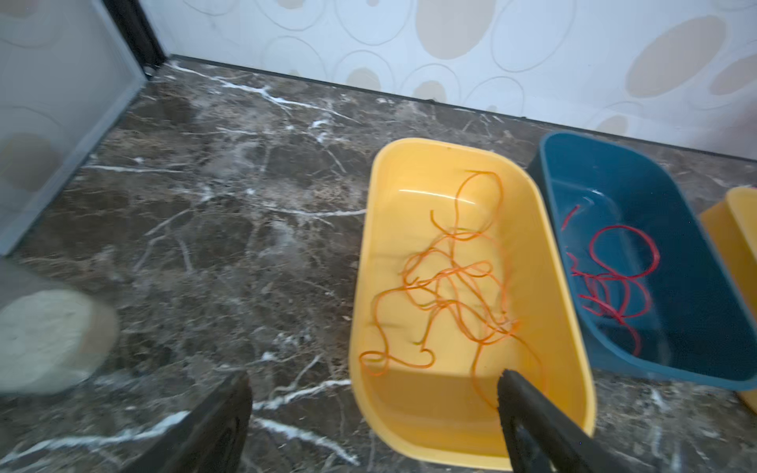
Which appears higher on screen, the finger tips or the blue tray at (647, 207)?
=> the blue tray at (647, 207)
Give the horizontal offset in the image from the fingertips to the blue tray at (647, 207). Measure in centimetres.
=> right: 33
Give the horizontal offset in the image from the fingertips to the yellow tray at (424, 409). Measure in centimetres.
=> right: 4
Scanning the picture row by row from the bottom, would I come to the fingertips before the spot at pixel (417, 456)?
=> no
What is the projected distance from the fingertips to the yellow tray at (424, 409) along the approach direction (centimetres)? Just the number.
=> 7
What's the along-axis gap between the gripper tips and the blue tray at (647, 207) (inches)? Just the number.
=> 9
